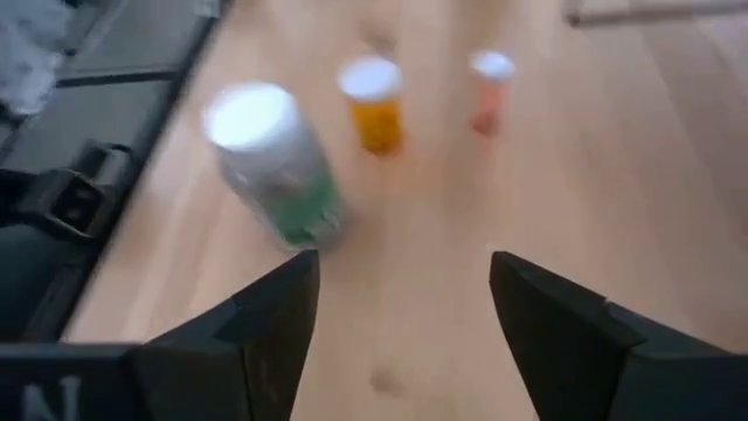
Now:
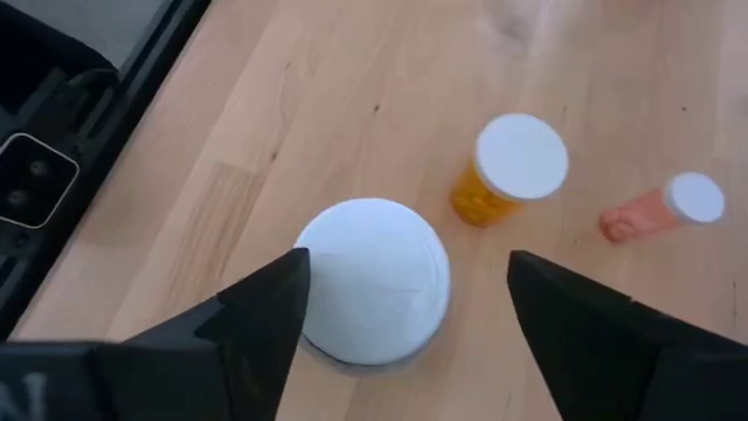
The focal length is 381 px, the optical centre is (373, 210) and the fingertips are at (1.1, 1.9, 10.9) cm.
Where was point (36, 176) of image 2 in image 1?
[84, 198]
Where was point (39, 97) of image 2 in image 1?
[83, 153]
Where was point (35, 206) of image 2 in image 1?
[82, 220]
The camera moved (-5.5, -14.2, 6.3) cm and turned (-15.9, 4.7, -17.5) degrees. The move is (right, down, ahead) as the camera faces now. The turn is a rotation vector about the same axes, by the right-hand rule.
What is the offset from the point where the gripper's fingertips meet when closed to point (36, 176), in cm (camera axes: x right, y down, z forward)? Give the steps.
Same point in image 1: (84, 198)
Lens distortion: small
With the camera's turn undone = (84, 198) rotated by (15.9, -4.7, 17.5) degrees = (40, -24)
Shift in y = -24 − 176 = -200 px
Pixels from centre = -24 − 210 = -234 px
Depth = (focal length × move down − pixels from centre × move ahead) ÷ shift = (381 × (-14.2) − (-234) × 6.3) ÷ (-200) = (-5410.2 − (-1474.2)) ÷ (-200) = -3936 ÷ (-200) = 19.7 cm
Right of the camera ≈ -17.6 cm
Down from the camera ≈ -1.8 cm
Offset = (right, down, depth) − fingertips = (-17.6, -1.8, 19.7) − (1.1, 1.9, 10.9) = (-18.7, -3.7, 8.8) cm
Is that point where the fingertips would close? no
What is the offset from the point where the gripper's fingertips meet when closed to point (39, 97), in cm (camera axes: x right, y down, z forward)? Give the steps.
Same point in image 1: (83, 153)
Lens distortion: small
With the camera's turn undone = (83, 153) rotated by (15.9, -4.7, 17.5) degrees = (44, -83)
Shift in y = -83 − 97 = -180 px
Pixels from centre = -83 − 210 = -293 px
Depth = (focal length × move down − pixels from centre × move ahead) ÷ shift = (381 × (-14.2) − (-293) × 6.3) ÷ (-180) = (-5410.2 − (-1845.9)) ÷ (-180) = -3564.3 ÷ (-180) = 19.8 cm
Right of the camera ≈ -17.6 cm
Down from the camera ≈ -6.0 cm
Offset = (right, down, depth) − fingertips = (-17.6, -6.0, 19.8) − (1.1, 1.9, 10.9) = (-18.7, -7.9, 8.9) cm
Is that point where the fingertips would close? no
